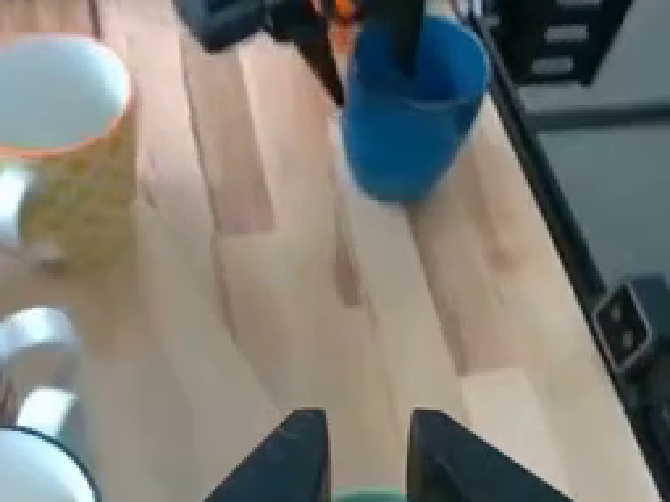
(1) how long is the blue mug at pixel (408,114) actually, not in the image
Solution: 4.6 inches
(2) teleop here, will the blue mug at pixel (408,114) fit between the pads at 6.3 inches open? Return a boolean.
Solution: True
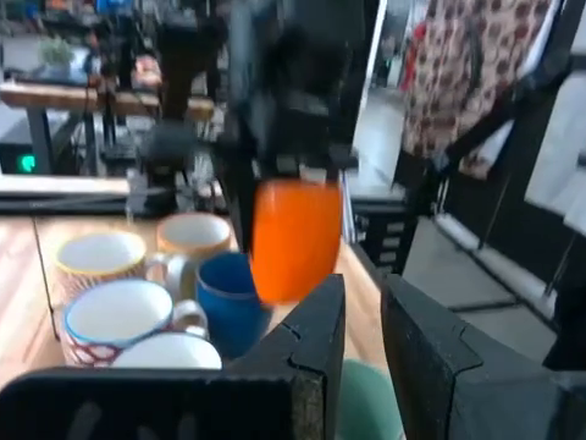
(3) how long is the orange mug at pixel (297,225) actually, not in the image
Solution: 4.1 inches
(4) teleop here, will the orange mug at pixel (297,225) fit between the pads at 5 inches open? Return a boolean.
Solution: True
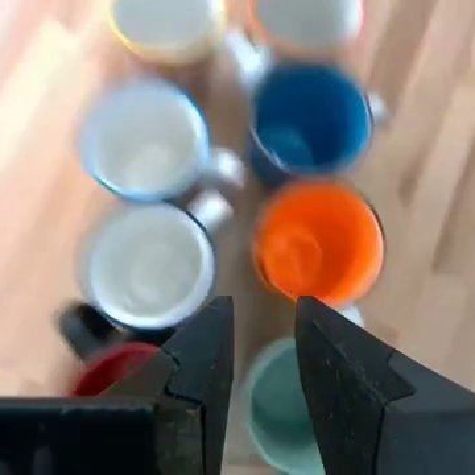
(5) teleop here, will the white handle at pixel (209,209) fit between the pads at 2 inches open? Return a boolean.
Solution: True
